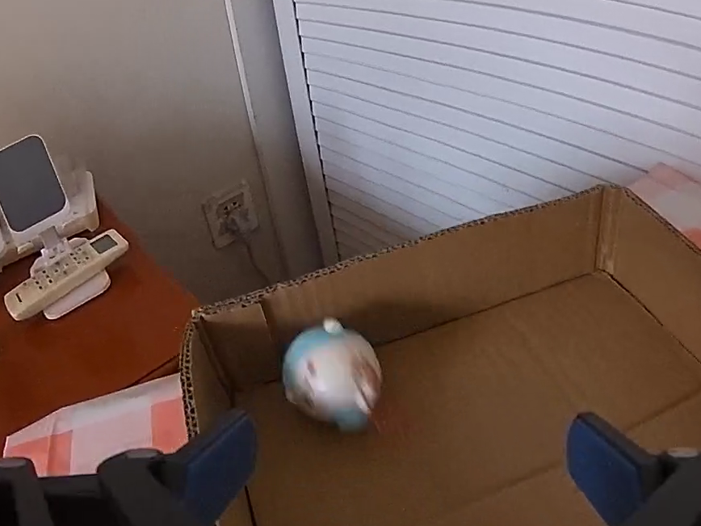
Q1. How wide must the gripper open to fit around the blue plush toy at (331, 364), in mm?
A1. Approximately 48 millimetres

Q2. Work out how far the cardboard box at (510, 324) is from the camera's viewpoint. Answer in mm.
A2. Approximately 339 millimetres

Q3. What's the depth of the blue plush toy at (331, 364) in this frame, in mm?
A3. Approximately 271 millimetres

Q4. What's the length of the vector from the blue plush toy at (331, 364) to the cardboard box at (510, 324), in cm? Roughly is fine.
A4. Approximately 12 centimetres

